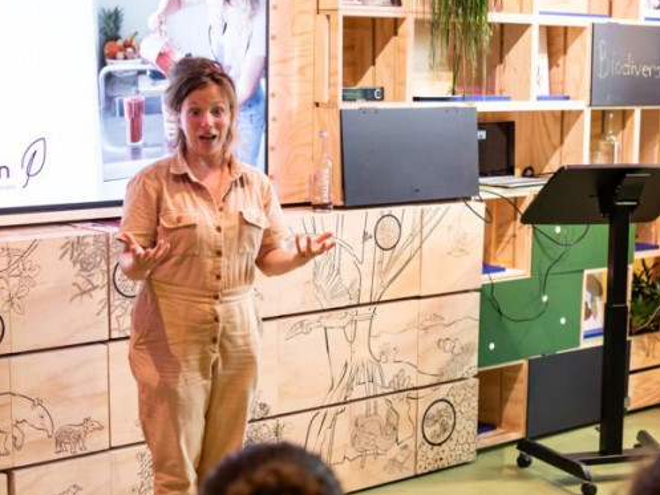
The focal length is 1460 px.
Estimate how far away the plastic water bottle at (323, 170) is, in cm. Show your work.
Opposite edges: (322, 128), (323, 209)
Real size ~ 27.4 cm
Apparent size = sqrt((323 - 322)**2 + (209 - 128)**2) = 81 px
Depth = focal length * real size / apparent size = 1460 * 27.4 / 81 = 493.9 cm
